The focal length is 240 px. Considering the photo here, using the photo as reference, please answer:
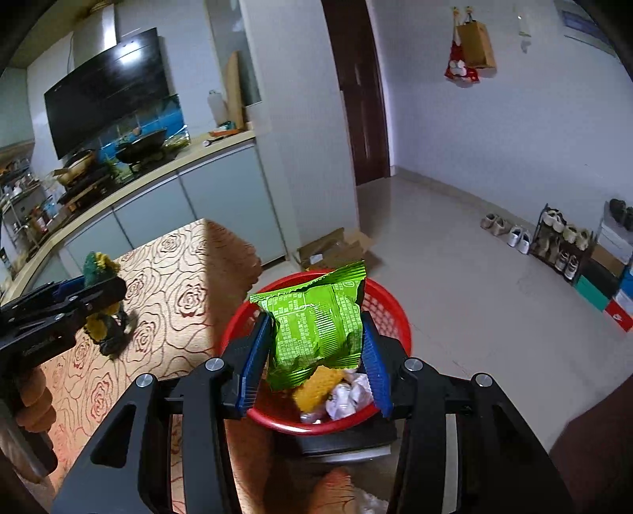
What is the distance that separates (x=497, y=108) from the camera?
999 mm

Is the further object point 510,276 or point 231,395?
point 510,276

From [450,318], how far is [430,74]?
1.722 metres

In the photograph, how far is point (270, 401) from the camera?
26.4 cm

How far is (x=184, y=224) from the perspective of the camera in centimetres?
103.0

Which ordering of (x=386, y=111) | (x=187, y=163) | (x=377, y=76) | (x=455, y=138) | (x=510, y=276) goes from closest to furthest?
(x=187, y=163) → (x=510, y=276) → (x=455, y=138) → (x=377, y=76) → (x=386, y=111)

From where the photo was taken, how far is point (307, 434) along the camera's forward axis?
166mm

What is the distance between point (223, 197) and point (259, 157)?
252 millimetres

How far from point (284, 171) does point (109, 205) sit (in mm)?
822

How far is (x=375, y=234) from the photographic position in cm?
151.1

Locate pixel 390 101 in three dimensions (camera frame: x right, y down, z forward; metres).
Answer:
(0.689, -1.436, 1.803)

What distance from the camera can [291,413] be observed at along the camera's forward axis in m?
0.278

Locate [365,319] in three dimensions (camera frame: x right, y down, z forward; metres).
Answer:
(0.023, 0.027, 0.104)

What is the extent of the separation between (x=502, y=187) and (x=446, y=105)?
72.8 centimetres

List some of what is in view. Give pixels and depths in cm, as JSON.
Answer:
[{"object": "basket", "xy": [396, 316], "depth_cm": 24.9}, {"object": "bright green wrapper", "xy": [316, 328], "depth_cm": 10.1}]

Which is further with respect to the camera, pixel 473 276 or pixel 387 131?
pixel 387 131

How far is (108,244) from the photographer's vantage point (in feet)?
2.810

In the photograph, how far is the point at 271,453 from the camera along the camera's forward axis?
261 millimetres
